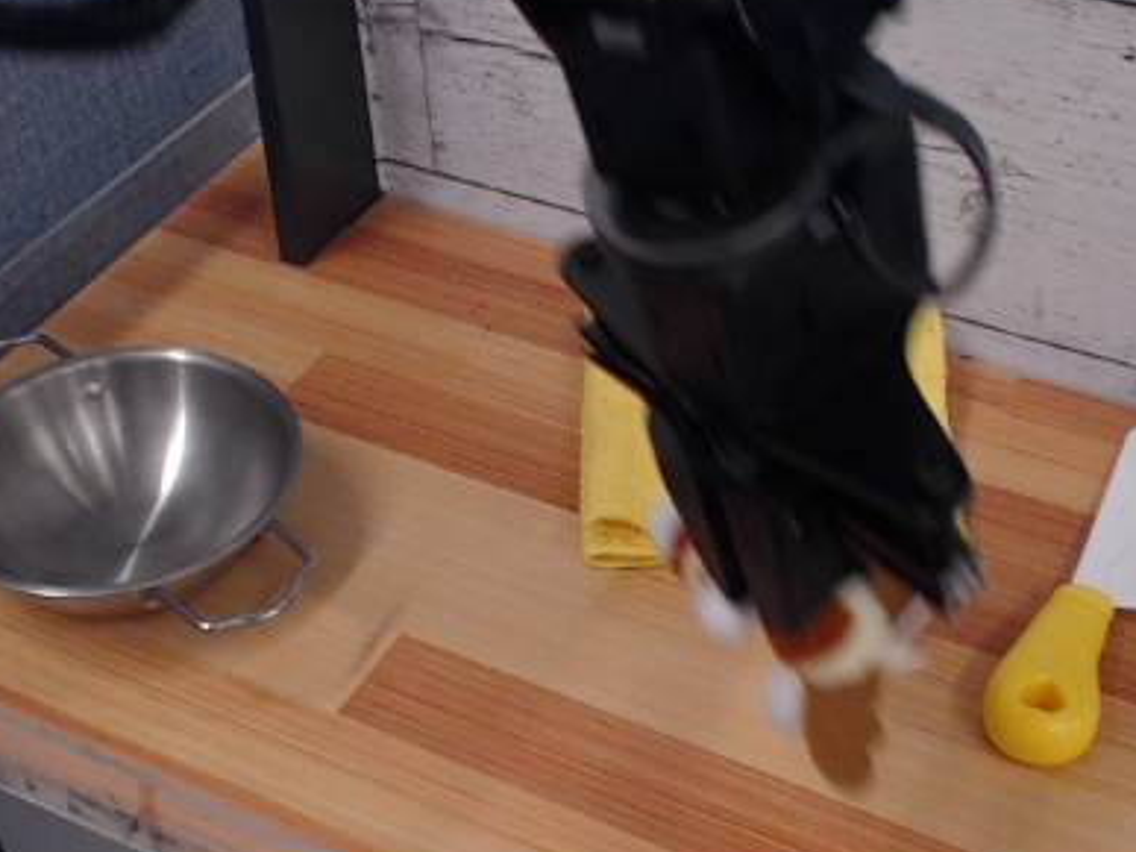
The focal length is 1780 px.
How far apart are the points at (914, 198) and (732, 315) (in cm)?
4.1
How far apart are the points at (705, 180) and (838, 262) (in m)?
0.037
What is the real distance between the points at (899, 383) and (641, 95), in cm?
7.4
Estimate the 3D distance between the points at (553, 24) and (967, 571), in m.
0.115
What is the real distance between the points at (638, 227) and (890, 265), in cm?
5.3
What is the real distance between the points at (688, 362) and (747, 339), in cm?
2.1
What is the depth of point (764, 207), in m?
0.274
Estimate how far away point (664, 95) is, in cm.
26.0
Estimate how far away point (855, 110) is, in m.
0.287
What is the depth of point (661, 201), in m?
0.279
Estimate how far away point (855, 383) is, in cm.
31.0
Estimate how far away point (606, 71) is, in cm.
26.2
